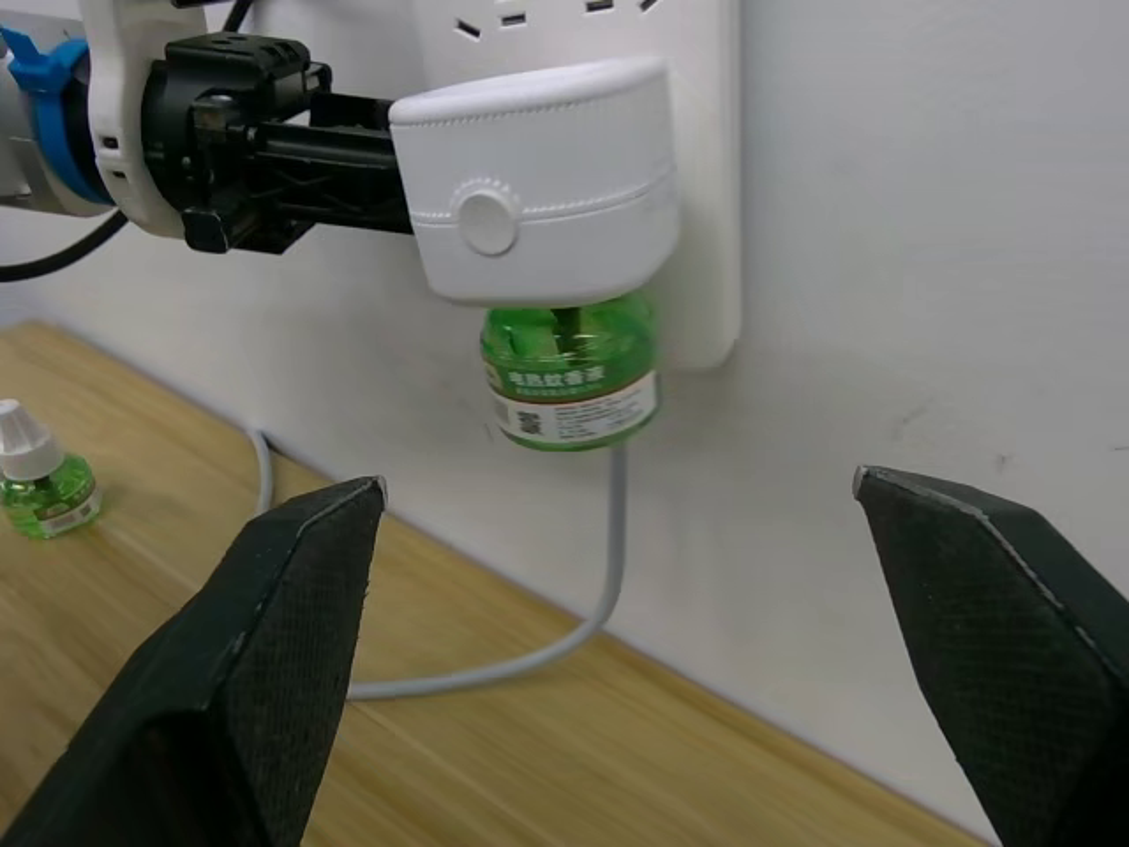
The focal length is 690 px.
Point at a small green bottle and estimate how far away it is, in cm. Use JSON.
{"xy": [570, 371], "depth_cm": 16.5}
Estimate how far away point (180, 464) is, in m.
0.457
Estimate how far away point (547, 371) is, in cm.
16.6
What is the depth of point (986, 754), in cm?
7.3
